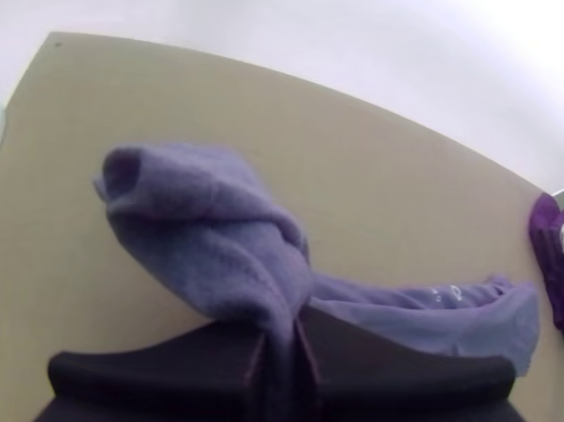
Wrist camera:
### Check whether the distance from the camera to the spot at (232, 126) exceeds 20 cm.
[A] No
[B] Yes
B

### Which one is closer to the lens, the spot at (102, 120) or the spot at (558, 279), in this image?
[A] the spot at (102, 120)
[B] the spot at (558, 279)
A

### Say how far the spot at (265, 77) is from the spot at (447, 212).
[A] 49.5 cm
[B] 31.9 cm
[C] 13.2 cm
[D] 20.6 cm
B

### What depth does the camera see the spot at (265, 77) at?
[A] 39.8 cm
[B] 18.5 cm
A

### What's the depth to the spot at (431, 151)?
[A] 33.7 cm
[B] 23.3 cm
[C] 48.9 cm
C

